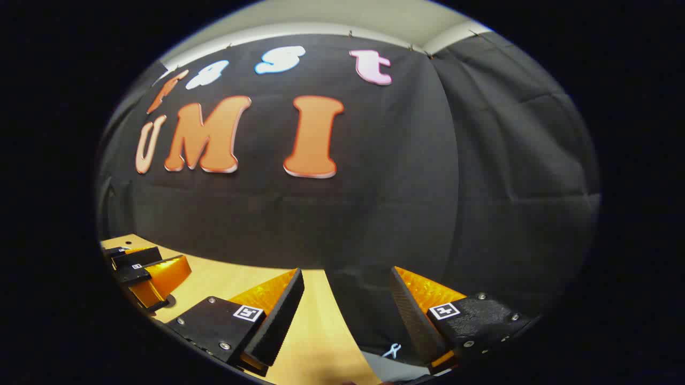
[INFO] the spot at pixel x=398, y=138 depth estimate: 53.7 cm
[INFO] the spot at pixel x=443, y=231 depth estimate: 58.0 cm
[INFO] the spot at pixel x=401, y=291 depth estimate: 9.9 cm
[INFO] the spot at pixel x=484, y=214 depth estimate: 47.1 cm
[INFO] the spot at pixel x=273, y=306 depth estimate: 7.6 cm
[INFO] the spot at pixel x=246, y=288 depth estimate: 36.1 cm
